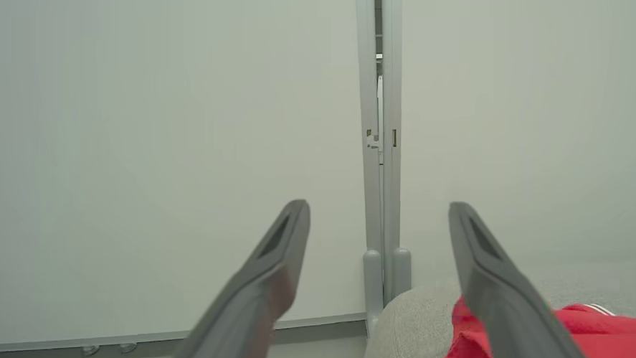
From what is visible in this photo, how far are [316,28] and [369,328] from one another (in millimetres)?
621

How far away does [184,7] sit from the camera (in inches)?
25.61

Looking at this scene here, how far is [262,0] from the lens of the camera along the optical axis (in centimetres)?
64.5

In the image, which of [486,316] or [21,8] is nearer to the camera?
[486,316]

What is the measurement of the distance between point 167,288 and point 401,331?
587 millimetres

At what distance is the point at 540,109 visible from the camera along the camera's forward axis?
67.3 centimetres

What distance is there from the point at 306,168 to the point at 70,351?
2.457 feet

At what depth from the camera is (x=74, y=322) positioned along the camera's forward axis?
2.683 feet

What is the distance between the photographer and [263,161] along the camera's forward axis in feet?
2.365

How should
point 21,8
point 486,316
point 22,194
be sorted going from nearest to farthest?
1. point 486,316
2. point 21,8
3. point 22,194

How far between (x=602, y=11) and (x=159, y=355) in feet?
4.008

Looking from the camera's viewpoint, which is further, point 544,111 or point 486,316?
point 544,111

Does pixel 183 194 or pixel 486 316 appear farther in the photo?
pixel 183 194

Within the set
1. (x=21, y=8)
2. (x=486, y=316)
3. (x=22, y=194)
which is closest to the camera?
(x=486, y=316)

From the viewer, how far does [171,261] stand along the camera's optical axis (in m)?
0.778

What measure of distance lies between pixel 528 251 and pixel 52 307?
106.0 centimetres

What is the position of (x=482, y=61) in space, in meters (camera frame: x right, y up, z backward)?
(0.324, 0.233, -0.655)

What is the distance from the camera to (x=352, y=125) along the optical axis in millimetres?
700

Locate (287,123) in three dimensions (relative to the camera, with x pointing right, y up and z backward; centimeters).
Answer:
(-5.8, 10.9, -70.1)

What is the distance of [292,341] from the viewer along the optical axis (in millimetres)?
852

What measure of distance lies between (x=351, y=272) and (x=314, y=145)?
29.9 cm

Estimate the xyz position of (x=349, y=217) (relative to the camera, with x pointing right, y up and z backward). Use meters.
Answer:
(0.068, -0.082, -0.748)

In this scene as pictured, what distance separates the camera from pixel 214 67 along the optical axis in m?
0.677
